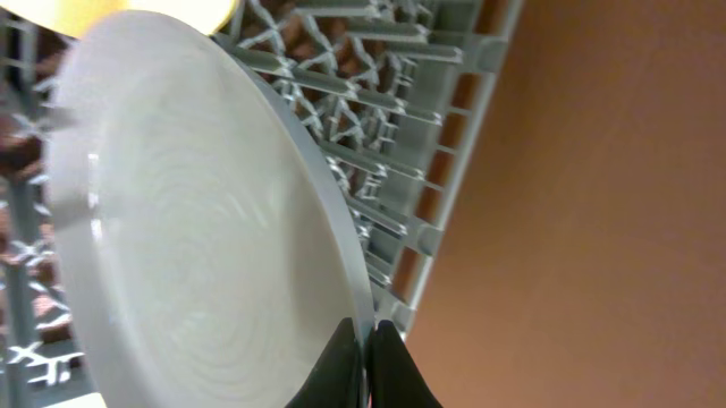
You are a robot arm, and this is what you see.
Prompt: Which of the point at (x=458, y=248) or the point at (x=44, y=357) is the shorter distance from the camera? Tell me briefly.
Response: The point at (x=44, y=357) is the nearer one.

Prompt: Which lies at the greater depth: the point at (x=379, y=300) or the point at (x=82, y=375)? Tell me briefly.
Response: I think the point at (x=379, y=300).

Prompt: Is it the point at (x=259, y=229) or the point at (x=312, y=126) that's farther from the camera? Tell me briefly.
Response: The point at (x=312, y=126) is the more distant one.

Prompt: Depth reading at the point at (x=698, y=333)? Tell me briefly.
Response: Roughly 29.9 centimeters.

Prompt: How far does the point at (x=44, y=357) sit from the point at (x=379, y=300)? Tell me briefly.
Response: It's about 28.6 centimeters.

Prompt: Not the pixel distance, the real one: how far is the point at (x=312, y=126) from the point at (x=259, y=229)? Tell me briefly.
Response: They're about 20.4 centimeters apart.

